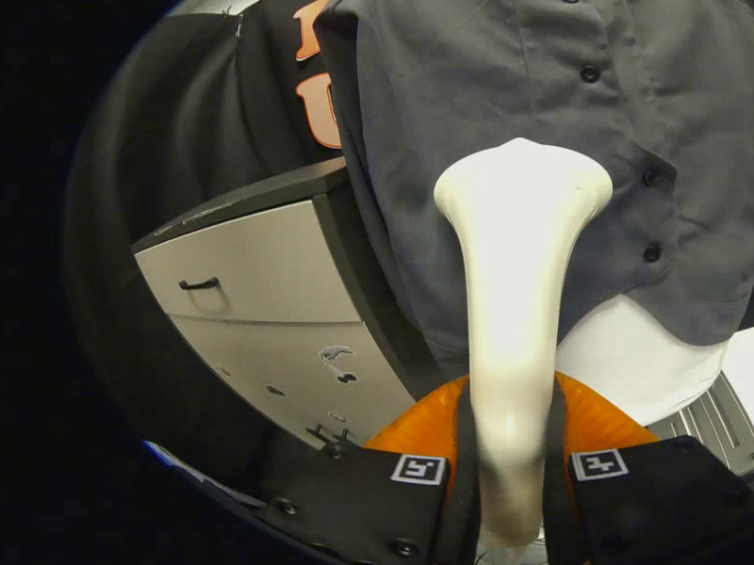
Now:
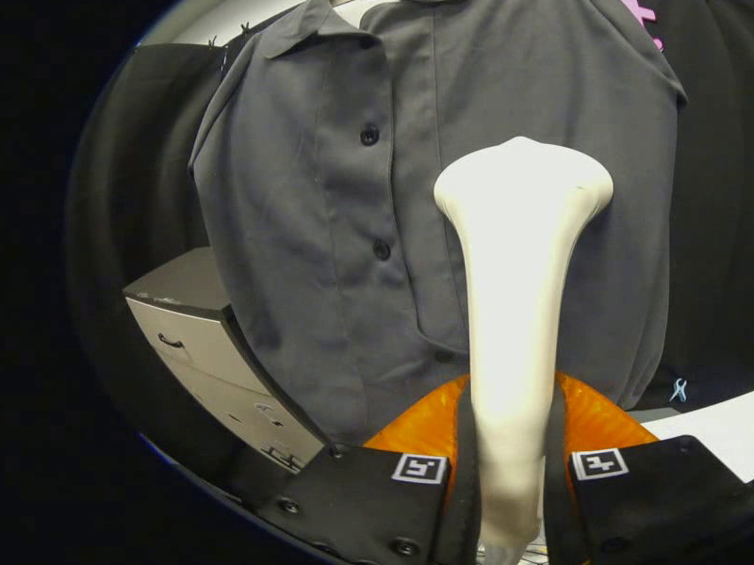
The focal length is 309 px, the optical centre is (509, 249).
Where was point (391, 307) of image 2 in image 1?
[596, 131]
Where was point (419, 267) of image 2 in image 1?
[625, 95]
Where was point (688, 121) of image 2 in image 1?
hidden
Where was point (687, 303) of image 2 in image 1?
hidden
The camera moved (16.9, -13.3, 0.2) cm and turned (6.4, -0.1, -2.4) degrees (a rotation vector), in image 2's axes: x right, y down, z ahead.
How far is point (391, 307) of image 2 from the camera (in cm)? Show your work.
Same point in image 1: (596, 131)
Lens distortion: too large to triangulate
Depth by eye ≈ 23.2 cm
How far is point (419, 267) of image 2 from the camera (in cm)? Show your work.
Same point in image 1: (625, 95)
Lens distortion: too large to triangulate
Depth by eye ≈ 22.4 cm
